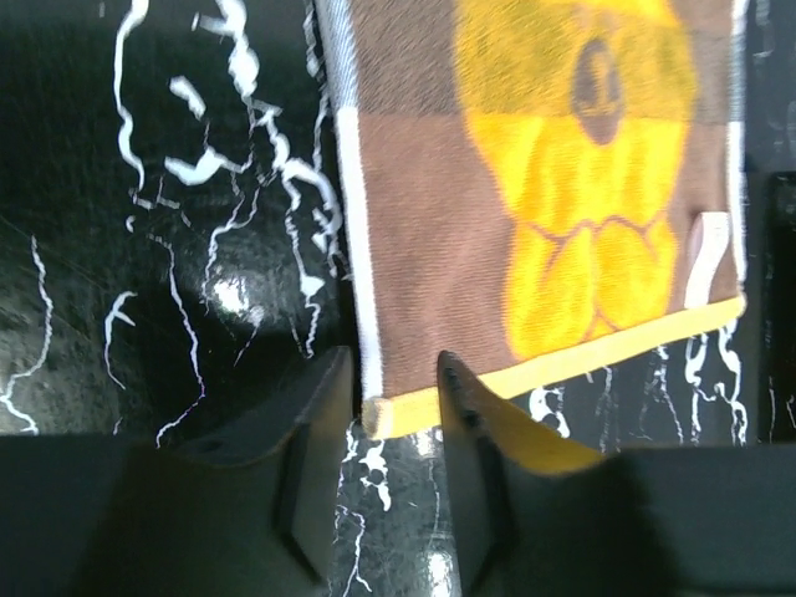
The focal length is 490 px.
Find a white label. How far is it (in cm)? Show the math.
Location: (712, 226)
Edge pixels: (703, 304), (713, 212)
Size in pixels = √((713 - 703)² + (304 - 212)²) = 93 px
Physical size ≈ 5.2 cm
Depth = focal length × physical size / size in pixels = 490 × 5.2 / 93 = 27.4 cm
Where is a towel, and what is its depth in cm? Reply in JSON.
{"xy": [540, 149], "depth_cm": 20.1}
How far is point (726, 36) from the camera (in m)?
0.279
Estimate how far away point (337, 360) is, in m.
0.131
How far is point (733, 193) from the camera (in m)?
0.280
